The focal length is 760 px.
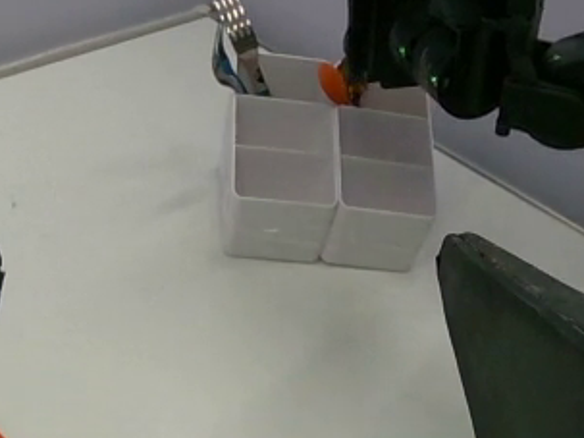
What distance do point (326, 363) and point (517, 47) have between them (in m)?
0.293

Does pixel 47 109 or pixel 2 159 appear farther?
pixel 47 109

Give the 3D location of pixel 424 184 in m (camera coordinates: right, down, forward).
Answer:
(0.122, -0.033, 0.703)

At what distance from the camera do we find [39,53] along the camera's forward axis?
0.902m

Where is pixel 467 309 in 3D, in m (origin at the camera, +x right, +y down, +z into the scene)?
(0.031, 0.016, 0.137)

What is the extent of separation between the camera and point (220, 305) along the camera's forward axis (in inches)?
25.30

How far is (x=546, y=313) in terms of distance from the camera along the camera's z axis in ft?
0.331

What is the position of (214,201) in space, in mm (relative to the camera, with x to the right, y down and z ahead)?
(-77, -18, 746)

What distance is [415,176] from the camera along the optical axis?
27.77 inches

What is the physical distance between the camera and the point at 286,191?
67.9cm

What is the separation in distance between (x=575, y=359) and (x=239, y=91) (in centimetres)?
61.9

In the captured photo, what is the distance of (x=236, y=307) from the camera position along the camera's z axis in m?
0.645

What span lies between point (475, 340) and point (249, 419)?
0.454 metres

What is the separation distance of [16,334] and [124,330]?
0.270 ft

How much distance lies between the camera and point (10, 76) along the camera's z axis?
0.844 metres

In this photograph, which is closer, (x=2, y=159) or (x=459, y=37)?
(x=459, y=37)

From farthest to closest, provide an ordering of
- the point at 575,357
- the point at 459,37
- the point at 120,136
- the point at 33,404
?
the point at 120,136, the point at 33,404, the point at 459,37, the point at 575,357

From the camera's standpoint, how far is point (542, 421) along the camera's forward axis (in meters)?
0.104

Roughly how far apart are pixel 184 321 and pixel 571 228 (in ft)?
1.513

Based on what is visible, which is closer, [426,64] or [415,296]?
[426,64]

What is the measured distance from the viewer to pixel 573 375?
0.304 ft

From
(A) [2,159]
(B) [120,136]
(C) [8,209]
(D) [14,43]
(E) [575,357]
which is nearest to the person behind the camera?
(E) [575,357]

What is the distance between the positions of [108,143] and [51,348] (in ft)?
0.904
